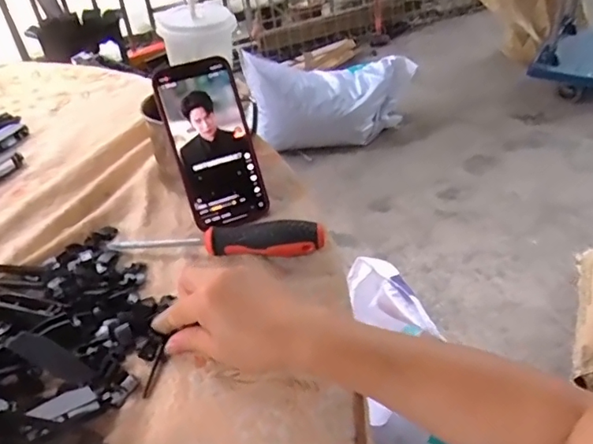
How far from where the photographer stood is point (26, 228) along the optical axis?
507 mm

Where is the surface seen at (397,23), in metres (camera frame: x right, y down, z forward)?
(0.366, -0.721, 1.875)

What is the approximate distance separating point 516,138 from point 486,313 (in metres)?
0.590

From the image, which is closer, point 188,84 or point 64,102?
point 188,84

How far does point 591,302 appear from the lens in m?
1.077

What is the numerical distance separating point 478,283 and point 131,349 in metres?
1.072

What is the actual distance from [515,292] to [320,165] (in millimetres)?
684

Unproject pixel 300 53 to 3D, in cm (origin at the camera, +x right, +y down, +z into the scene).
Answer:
(1.6, -65.2, 198.3)

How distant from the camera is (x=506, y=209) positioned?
4.639ft

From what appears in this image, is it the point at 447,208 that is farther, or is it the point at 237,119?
the point at 447,208

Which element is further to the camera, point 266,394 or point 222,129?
point 222,129

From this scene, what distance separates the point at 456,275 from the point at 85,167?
100.2 cm

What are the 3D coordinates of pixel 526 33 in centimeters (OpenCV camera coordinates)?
(68.3, -56.1, 155.1)

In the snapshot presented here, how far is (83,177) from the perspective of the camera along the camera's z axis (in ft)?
1.846

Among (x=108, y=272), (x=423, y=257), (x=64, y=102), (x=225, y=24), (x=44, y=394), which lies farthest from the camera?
(x=423, y=257)

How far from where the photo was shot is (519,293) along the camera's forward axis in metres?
1.288

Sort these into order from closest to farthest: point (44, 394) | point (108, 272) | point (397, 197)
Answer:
point (44, 394) < point (108, 272) < point (397, 197)

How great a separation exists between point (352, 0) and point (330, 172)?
73.4 cm

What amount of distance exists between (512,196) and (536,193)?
0.062 metres

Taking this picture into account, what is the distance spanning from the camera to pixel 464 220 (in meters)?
1.483

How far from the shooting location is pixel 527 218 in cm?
138.9

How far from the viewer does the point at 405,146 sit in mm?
1604

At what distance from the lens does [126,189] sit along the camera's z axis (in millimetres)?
546
